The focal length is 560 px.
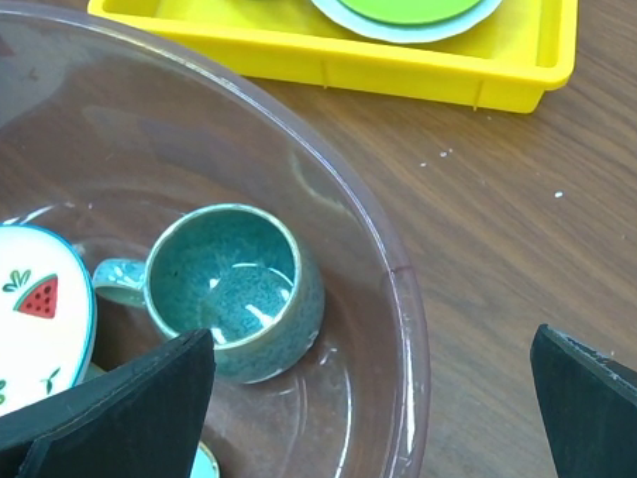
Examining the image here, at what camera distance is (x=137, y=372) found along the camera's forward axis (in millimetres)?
112

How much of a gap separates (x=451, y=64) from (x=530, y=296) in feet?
0.58

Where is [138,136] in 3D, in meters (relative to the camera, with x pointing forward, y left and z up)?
(0.391, 0.120, 0.069)

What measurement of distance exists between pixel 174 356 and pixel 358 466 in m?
0.27

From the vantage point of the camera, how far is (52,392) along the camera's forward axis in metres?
0.34

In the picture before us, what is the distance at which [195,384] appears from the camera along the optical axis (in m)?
0.14

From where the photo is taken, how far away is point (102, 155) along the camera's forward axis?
425mm

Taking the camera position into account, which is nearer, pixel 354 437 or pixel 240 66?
pixel 354 437

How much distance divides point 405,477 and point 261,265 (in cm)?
22.6

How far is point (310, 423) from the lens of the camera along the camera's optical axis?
0.37 metres

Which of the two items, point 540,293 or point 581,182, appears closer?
point 540,293

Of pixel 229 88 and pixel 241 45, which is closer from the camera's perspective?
pixel 229 88

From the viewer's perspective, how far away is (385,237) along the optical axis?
0.25 m

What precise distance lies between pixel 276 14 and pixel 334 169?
30.3 cm

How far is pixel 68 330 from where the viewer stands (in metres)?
0.36

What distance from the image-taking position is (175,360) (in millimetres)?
124

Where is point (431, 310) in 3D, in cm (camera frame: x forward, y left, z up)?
(39.2, -8.2, -5.2)

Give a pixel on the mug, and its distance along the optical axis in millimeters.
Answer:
(227,286), 402 millimeters
